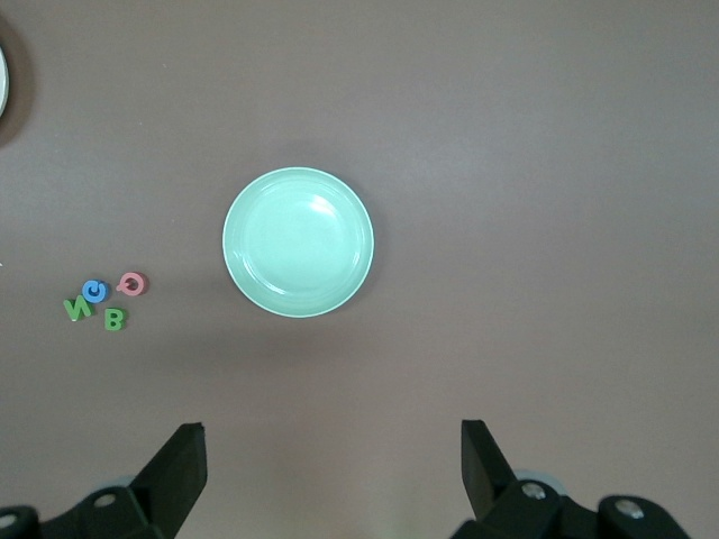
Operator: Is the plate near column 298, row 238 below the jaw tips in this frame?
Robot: no
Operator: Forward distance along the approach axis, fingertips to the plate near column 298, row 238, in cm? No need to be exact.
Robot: approximately 44 cm
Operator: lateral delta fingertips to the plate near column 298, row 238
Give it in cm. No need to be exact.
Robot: left by 7 cm
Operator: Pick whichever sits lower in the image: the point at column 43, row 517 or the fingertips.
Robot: the point at column 43, row 517
